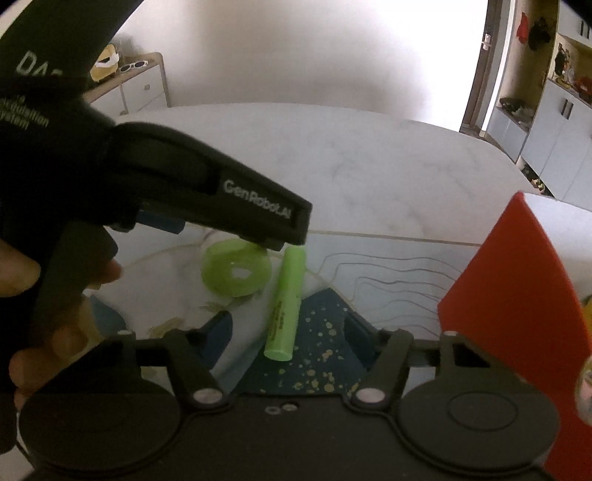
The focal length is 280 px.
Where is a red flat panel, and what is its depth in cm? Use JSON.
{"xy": [518, 281], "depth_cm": 9.6}
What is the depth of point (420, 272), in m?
0.201
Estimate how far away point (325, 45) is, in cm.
79.2
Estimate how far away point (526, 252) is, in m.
0.091
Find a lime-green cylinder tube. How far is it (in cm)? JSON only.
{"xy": [286, 303], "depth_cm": 16.8}
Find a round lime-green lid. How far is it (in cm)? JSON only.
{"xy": [235, 272], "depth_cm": 15.9}
